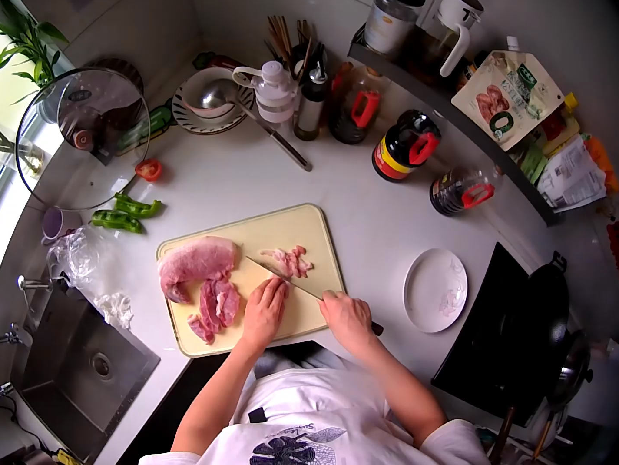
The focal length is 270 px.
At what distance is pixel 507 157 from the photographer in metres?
0.35

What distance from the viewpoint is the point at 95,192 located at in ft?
1.81

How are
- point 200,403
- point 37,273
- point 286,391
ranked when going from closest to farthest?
point 200,403
point 286,391
point 37,273

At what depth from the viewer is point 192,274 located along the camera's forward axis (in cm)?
52.2

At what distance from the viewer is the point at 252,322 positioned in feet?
1.65

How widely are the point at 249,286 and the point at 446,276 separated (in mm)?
483

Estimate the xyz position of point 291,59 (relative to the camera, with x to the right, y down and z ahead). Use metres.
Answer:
(-0.027, -0.388, 0.513)

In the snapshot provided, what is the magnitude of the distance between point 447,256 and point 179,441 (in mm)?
682

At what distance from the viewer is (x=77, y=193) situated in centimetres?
50.7

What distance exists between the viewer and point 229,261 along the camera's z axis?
0.54 metres

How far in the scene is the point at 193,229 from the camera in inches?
22.81

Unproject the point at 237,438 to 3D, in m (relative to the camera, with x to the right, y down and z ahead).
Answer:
(-0.082, 0.272, 0.265)

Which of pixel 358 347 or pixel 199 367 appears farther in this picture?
pixel 199 367

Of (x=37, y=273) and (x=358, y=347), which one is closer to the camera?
(x=358, y=347)

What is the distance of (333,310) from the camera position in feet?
1.49

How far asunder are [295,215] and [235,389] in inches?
14.95

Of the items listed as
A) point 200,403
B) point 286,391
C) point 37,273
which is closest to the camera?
point 200,403

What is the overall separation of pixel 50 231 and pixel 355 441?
0.77m

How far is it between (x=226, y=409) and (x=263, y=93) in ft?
1.86

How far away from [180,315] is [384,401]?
0.46m

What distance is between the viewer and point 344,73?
0.48m

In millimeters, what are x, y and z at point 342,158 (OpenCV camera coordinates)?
(85, -184, 650)

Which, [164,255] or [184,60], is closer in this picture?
[164,255]
